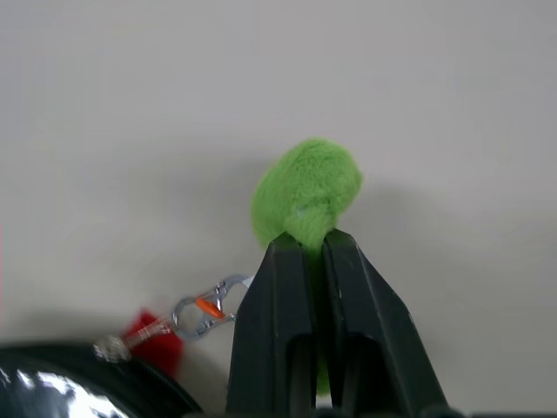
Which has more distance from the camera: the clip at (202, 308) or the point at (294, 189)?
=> the clip at (202, 308)
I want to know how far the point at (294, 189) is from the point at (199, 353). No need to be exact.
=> 4 in
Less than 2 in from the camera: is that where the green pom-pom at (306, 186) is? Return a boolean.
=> false
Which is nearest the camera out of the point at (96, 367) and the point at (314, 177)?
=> the point at (314, 177)
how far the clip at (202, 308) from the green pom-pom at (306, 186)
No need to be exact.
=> 3 in
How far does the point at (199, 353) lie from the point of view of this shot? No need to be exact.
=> 6 in
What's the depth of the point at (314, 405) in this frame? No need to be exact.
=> 3 in
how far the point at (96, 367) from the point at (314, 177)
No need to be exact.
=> 5 in
